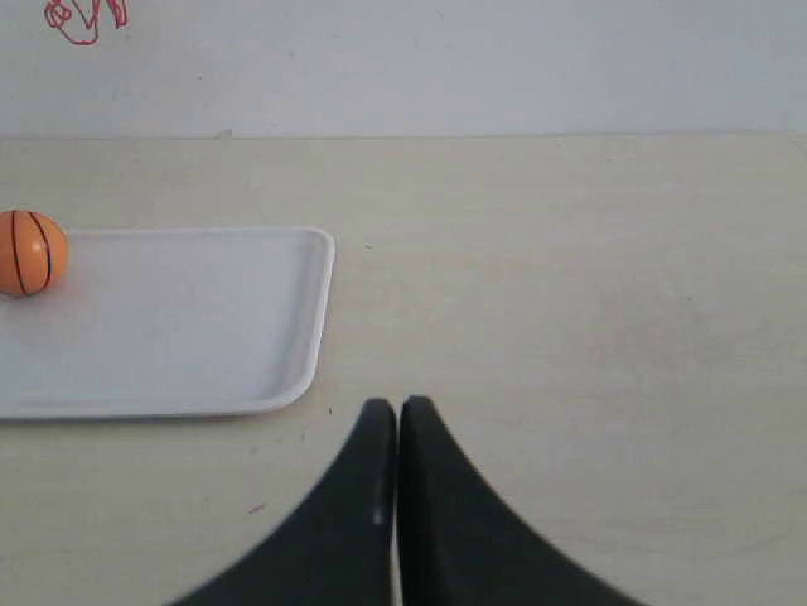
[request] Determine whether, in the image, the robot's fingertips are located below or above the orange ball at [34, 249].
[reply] below
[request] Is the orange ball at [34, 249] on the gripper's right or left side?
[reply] left
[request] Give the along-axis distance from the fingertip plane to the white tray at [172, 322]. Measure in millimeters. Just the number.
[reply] 285
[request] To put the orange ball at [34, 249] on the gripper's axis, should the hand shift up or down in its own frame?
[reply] down
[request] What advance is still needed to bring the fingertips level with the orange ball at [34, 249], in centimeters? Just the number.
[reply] 31.1
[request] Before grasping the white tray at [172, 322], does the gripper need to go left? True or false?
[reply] true
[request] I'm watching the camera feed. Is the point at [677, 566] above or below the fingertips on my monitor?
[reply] below
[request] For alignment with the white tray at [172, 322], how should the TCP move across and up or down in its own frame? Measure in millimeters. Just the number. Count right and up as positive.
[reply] (-151, -104)
